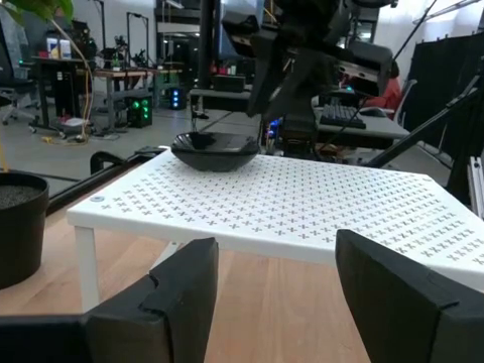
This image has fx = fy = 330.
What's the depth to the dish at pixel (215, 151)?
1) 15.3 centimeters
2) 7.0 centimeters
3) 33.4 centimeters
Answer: 3
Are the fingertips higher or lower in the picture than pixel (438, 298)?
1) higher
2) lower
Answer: 1
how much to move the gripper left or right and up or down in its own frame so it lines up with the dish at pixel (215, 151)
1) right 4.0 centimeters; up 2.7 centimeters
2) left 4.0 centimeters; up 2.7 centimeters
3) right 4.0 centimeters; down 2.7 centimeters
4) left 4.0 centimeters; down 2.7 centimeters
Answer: 4
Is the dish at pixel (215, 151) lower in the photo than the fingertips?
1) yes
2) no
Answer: 2
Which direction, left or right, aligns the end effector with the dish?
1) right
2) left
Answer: 2
